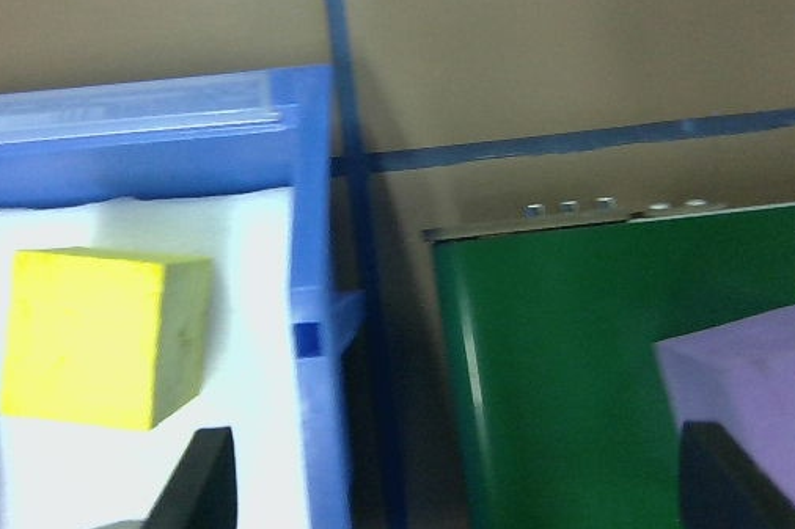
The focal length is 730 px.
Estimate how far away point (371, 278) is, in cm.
35.9
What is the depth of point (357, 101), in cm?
36.7
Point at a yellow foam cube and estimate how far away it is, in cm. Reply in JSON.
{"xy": [106, 325], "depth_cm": 26.8}
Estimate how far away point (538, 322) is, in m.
0.284
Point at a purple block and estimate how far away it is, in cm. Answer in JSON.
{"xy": [794, 377], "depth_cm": 23.5}
